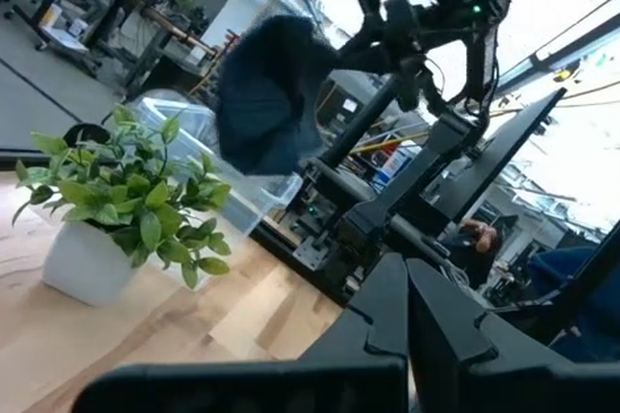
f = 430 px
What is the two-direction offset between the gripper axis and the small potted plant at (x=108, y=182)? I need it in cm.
Shift 21.9 centimetres to the left and 4.5 centimetres down.
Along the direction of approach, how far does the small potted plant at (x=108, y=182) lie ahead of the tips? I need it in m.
Something like 0.222 metres.
